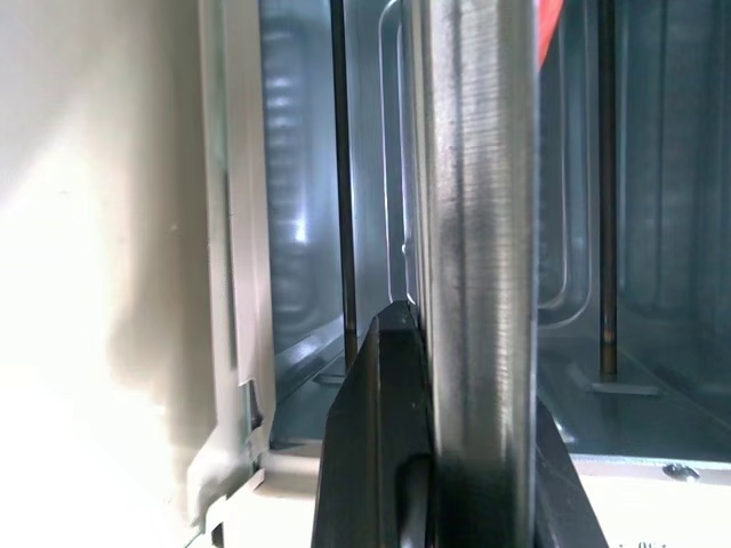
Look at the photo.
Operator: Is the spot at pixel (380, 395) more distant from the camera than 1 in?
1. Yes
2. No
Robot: 1
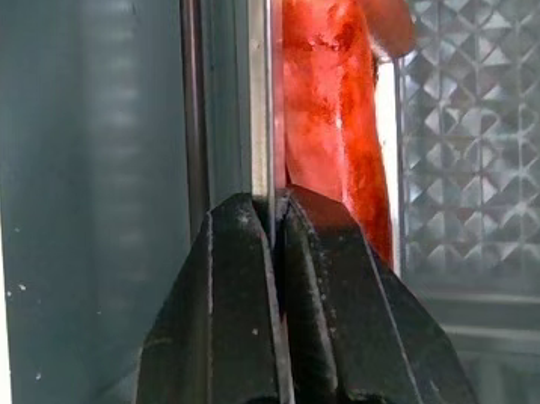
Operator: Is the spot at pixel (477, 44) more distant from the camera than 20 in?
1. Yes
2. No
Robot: 2
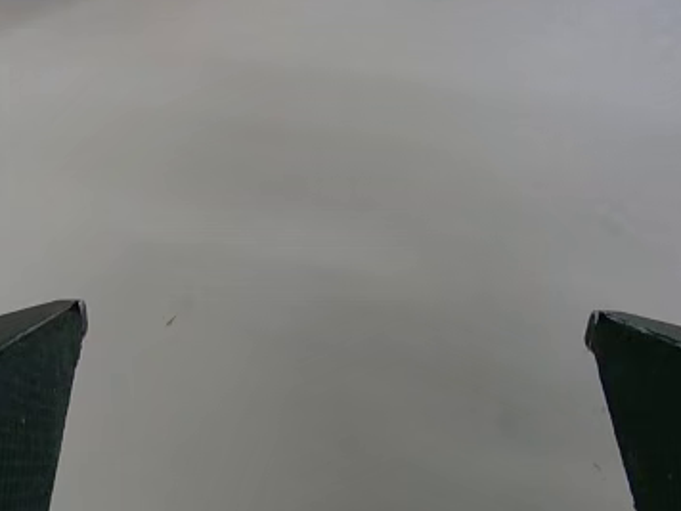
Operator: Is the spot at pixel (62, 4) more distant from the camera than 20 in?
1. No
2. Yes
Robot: 1
